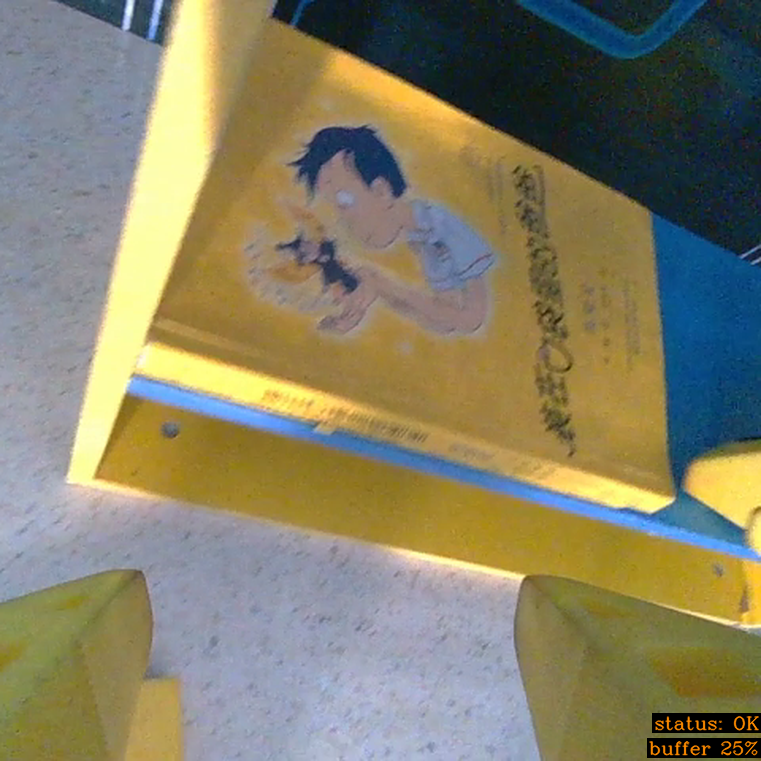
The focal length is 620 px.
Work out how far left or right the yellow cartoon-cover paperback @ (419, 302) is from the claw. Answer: 0.031 m right
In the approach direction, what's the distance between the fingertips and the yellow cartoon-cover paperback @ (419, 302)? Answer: 0.146 m
